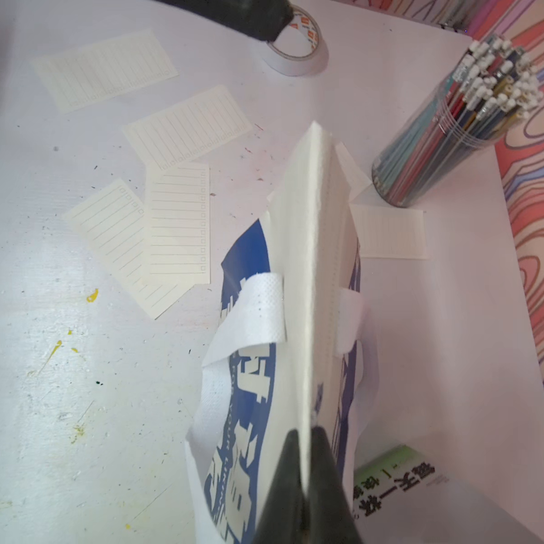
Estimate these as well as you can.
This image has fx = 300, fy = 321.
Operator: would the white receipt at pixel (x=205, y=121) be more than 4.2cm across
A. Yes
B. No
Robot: A. Yes
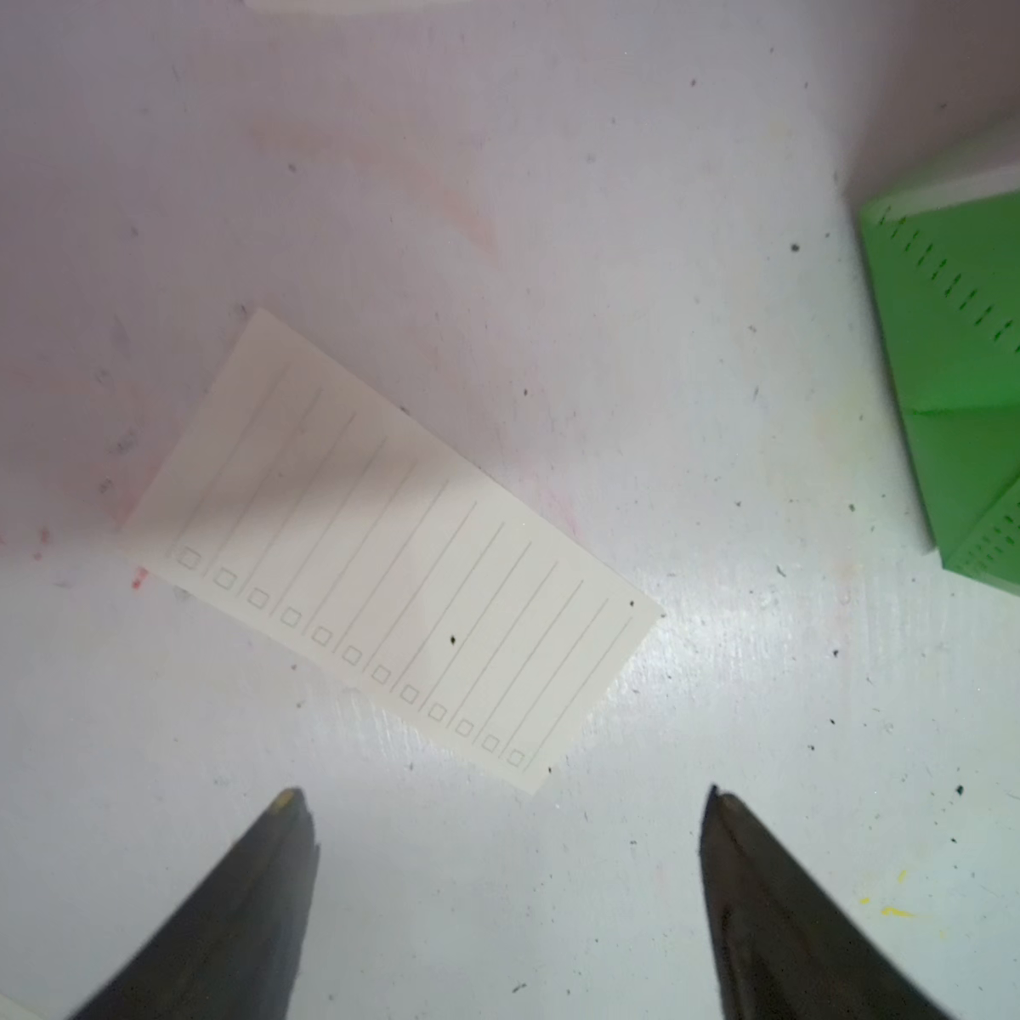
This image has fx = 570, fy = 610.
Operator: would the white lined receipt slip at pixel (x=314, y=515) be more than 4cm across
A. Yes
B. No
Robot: A. Yes
